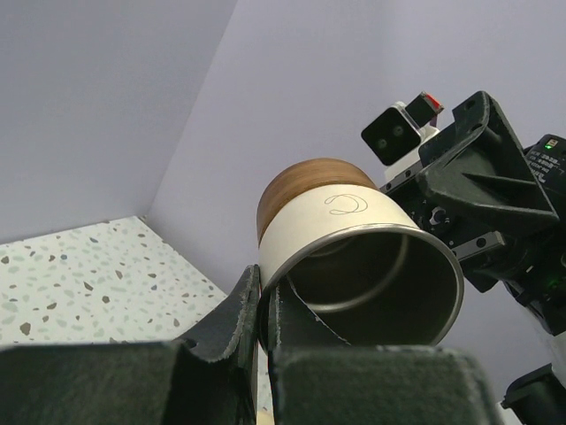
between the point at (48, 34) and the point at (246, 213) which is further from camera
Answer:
That would be the point at (246, 213).
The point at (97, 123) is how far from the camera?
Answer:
Approximately 26.8 inches.
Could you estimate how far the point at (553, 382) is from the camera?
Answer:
16.4 inches.
